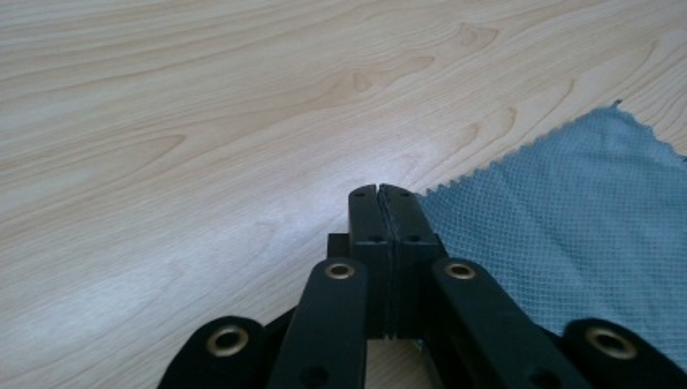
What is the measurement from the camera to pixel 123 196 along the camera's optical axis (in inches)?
6.11

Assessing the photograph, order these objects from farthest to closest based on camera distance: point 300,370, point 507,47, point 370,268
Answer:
point 507,47 > point 370,268 > point 300,370

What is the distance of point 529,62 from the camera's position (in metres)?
0.25

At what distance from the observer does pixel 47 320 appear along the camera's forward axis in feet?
0.42

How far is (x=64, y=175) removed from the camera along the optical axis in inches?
6.11

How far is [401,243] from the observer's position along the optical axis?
84 mm

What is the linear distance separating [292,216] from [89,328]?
88 mm

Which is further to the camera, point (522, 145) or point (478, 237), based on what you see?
point (522, 145)

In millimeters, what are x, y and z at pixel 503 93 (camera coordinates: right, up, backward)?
(103, 66, -227)

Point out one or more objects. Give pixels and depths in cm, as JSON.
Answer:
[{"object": "cloth", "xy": [569, 213], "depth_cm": 19.0}]

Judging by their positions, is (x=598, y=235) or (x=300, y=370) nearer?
(x=300, y=370)

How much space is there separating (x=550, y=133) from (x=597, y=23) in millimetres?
148

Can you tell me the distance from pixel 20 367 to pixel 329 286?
0.417ft

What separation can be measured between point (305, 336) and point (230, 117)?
15.2cm

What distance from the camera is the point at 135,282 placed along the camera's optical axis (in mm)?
140

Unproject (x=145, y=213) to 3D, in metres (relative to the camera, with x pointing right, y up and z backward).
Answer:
(-0.087, -0.008, -0.153)

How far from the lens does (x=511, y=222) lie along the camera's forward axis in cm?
18.0

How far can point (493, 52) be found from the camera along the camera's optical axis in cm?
24.6
